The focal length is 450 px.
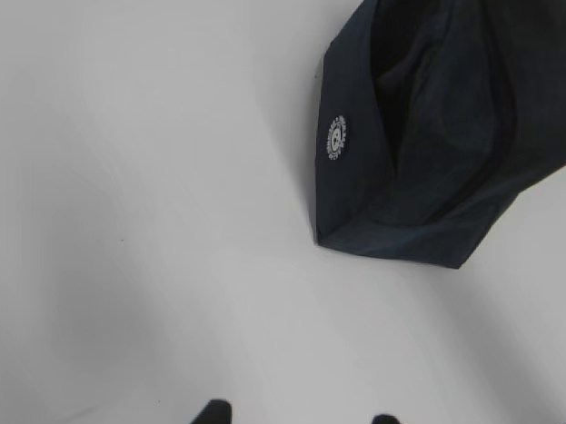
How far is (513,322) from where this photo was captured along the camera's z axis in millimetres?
377

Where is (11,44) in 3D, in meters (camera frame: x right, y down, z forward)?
(-0.266, -0.164, 0.437)

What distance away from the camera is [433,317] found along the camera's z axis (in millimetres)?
373

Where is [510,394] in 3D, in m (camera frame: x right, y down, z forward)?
(0.177, 0.142, 0.356)

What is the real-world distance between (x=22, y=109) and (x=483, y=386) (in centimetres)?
46.1

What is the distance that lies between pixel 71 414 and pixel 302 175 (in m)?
0.259

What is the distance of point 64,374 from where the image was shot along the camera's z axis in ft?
1.097

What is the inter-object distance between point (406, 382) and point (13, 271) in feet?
1.048

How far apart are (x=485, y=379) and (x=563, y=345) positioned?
75mm

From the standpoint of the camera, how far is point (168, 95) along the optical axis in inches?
16.95

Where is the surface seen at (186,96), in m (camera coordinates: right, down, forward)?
(-0.094, -0.112, 0.432)

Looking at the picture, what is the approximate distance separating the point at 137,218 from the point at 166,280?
60 millimetres

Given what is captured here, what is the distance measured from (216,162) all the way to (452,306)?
0.240m

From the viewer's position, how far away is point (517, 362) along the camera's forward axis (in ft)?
1.199

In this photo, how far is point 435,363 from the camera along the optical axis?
36.0cm

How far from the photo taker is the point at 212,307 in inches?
14.20

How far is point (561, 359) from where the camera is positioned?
0.368 meters

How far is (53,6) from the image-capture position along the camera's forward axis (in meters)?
0.459
